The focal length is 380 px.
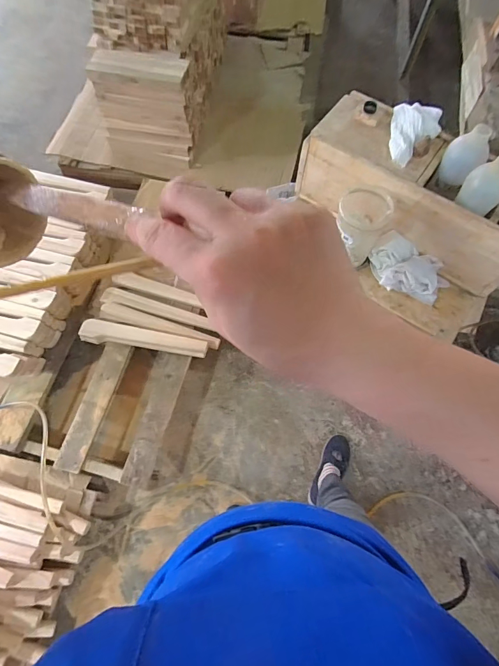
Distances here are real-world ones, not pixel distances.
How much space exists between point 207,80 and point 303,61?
531mm

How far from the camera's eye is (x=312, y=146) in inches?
32.56

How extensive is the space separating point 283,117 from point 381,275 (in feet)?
3.707

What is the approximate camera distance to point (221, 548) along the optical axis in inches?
13.04

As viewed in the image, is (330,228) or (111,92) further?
(111,92)

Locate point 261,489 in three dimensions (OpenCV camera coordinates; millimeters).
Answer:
(41, 518, 1245)

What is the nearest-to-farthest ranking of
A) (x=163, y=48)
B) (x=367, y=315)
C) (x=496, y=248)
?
(x=367, y=315) → (x=496, y=248) → (x=163, y=48)

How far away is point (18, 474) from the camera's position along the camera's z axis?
1162 mm

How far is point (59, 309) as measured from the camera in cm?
128.7

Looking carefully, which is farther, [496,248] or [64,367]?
[64,367]

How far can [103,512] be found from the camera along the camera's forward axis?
3.962 feet

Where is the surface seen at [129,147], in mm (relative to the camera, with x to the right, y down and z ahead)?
(-499, -769, 1561)

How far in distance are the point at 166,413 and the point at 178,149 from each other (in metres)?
1.060

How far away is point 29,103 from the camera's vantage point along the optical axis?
1852 millimetres

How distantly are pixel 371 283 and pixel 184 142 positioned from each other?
3.459 feet

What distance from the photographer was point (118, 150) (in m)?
1.588

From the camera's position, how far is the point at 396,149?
0.777 meters

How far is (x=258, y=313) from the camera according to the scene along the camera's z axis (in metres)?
0.172

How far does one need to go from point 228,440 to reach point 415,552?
27.33 inches

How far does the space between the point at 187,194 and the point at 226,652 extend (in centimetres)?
23.3

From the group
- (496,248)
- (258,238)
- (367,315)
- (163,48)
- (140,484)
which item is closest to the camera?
(258,238)

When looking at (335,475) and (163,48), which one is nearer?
(335,475)

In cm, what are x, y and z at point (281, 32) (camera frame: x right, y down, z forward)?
(15.5, -147.1, 184.5)
